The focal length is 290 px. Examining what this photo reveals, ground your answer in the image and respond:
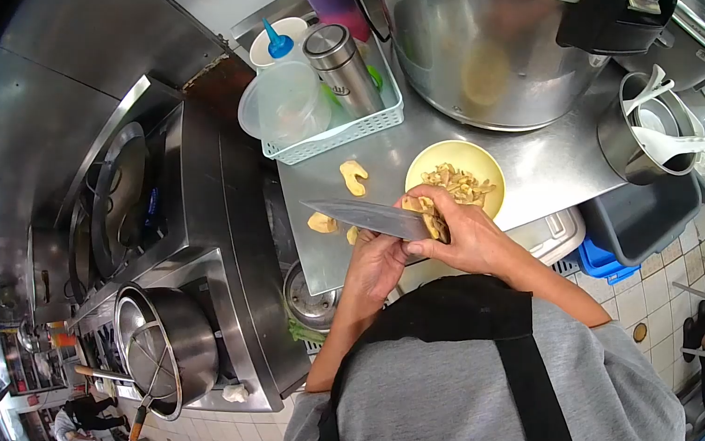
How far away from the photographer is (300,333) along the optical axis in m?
0.80

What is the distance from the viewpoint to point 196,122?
681 mm

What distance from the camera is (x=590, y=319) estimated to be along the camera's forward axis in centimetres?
24.4

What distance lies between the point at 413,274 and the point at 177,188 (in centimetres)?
59.1

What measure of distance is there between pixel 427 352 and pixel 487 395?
0.07 m

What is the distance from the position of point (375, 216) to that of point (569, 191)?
36.0cm

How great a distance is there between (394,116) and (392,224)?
0.24 m

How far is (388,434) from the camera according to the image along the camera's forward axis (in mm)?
175

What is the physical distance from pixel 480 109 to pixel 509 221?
201 millimetres

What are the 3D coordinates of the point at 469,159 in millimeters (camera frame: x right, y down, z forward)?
(193, -105, 445)

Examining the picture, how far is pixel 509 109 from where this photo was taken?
407 millimetres

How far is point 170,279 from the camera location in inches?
26.75

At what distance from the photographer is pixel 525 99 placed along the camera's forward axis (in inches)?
14.59

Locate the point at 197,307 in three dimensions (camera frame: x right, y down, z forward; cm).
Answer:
(-40.5, 21.0, 63.6)

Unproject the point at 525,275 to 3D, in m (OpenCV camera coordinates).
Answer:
(0.199, 0.062, 0.283)

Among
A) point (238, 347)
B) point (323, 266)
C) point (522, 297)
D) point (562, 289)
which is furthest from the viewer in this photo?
point (238, 347)

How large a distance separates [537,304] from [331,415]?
0.735 feet

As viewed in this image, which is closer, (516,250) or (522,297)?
(522,297)

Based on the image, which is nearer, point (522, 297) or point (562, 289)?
point (522, 297)

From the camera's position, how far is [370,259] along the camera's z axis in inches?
13.09

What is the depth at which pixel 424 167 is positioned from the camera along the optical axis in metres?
0.46

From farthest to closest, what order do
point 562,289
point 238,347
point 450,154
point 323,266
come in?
1. point 238,347
2. point 323,266
3. point 450,154
4. point 562,289
